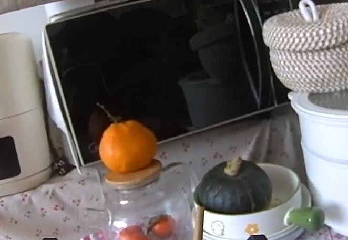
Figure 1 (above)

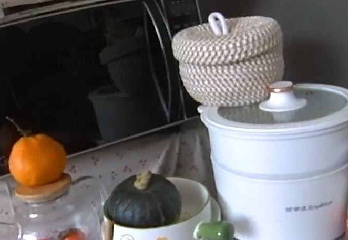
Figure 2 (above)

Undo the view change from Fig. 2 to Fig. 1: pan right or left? right
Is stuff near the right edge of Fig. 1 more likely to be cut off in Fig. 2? no
